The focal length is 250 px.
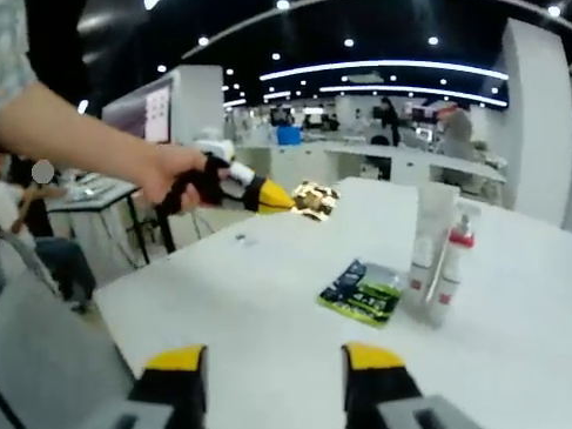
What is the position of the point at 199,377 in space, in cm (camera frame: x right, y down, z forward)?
(-3.4, 6.3, 7.6)

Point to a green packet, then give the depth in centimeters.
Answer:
(362,288), 37.1 centimeters

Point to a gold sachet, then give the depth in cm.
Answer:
(315, 199), 32.5 cm

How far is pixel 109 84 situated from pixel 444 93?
7226 mm

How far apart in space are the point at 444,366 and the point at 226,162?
38.5cm

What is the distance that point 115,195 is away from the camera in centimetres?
40.0

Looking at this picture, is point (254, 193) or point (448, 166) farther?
point (448, 166)

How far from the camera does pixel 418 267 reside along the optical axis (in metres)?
0.29

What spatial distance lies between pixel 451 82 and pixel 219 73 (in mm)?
5308

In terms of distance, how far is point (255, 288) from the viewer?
0.39 metres

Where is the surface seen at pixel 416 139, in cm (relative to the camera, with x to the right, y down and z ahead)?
(207.9, -124.3, 342.3)

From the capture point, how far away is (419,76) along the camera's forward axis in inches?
180.06

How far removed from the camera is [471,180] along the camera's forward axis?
257.5 cm

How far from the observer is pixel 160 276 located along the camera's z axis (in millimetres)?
426

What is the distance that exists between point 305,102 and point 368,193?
5215 mm

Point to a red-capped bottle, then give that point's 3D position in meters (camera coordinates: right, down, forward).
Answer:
(452, 260), at (0.208, 0.051, 0.251)

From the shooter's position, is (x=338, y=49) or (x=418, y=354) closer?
(x=418, y=354)

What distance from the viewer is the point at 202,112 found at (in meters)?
4.35

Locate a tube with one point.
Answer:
(426,243)

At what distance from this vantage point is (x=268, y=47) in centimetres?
403.2

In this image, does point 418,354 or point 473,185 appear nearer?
point 418,354
